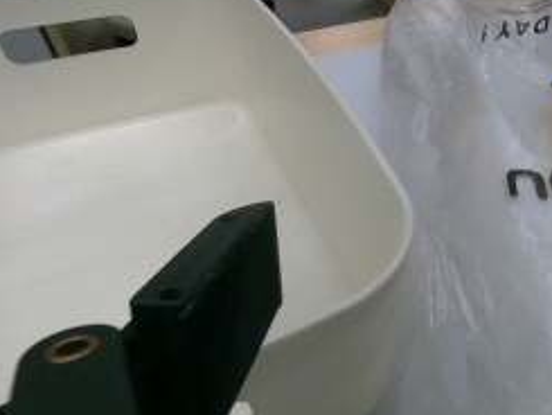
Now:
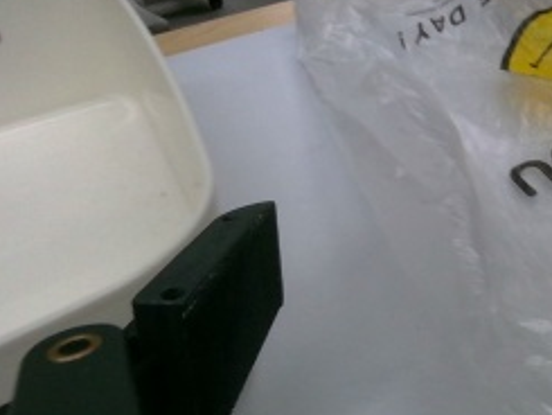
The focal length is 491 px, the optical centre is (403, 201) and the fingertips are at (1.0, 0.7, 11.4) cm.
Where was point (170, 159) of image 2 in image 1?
[283, 166]
